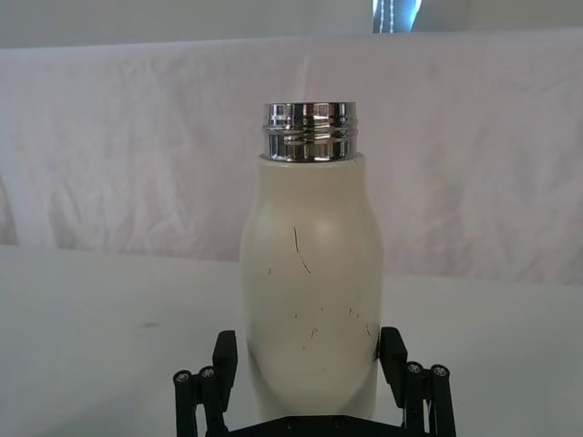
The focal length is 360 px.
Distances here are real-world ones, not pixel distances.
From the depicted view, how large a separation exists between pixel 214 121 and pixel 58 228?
0.365 m

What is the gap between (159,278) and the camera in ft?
1.586

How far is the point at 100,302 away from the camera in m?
0.428

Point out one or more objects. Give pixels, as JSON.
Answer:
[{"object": "bottle", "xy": [310, 295]}]

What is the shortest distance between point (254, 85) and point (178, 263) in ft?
0.916

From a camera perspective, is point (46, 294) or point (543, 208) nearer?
point (46, 294)

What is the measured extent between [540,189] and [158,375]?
51.9 cm

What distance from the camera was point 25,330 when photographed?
37.7cm

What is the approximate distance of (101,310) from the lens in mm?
411

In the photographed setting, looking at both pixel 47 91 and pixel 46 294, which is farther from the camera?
pixel 47 91

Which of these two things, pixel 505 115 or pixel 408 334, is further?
pixel 505 115

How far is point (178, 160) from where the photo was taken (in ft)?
1.842

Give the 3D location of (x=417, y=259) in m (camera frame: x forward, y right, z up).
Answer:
(0.545, 0.187, -0.053)

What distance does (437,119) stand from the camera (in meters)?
0.480

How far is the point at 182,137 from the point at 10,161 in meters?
0.331

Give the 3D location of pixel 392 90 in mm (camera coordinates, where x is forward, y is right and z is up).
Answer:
(478, 130, 179)

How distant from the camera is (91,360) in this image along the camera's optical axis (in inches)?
13.10

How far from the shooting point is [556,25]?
638mm
